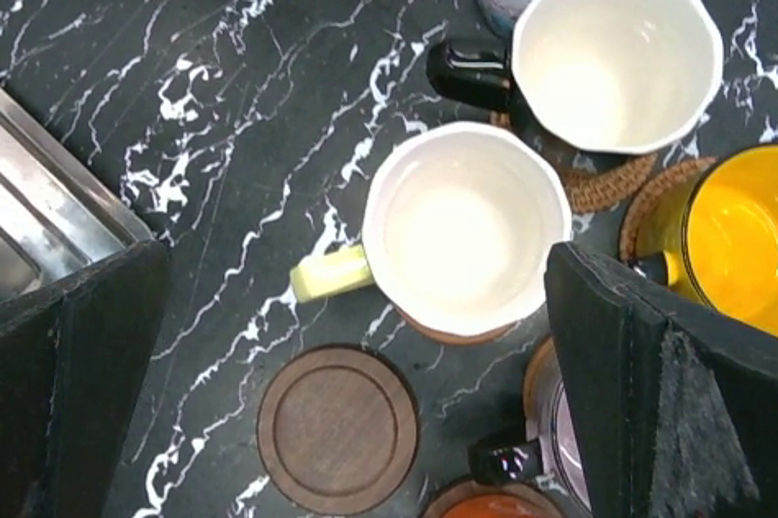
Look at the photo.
Does a 4.9 centimetres opening suffice to grasp the dark brown coaster seen at (336,412) across its width? (Y/N) N
From the camera, how far is the yellow cup seen at (777,240) in centimetres? 34.0 centimetres
